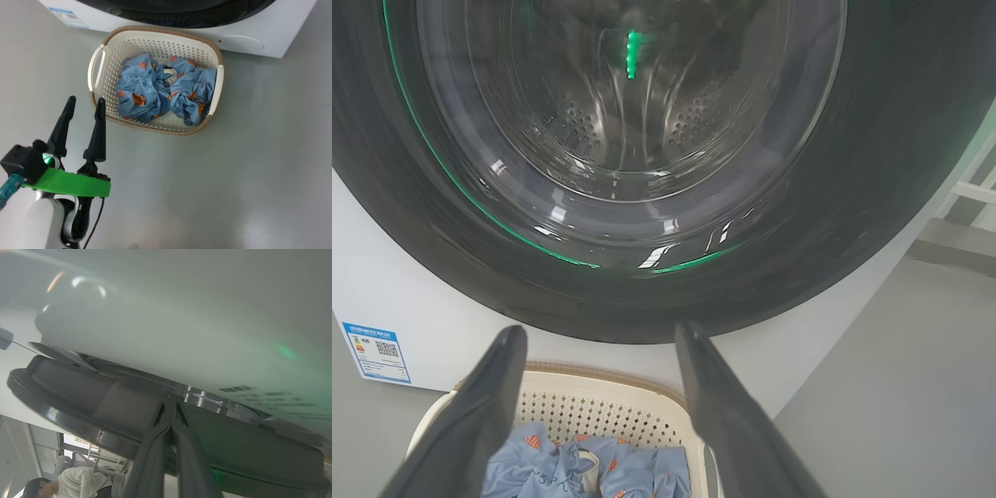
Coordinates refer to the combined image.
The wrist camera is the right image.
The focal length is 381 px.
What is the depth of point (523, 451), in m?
0.40
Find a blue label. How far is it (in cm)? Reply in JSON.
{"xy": [376, 352], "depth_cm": 46.8}
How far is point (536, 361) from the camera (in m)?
0.45
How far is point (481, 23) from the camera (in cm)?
28.0
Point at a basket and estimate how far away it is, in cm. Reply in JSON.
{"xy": [596, 398], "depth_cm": 46.2}
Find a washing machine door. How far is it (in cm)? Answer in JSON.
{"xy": [887, 190], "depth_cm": 27.3}
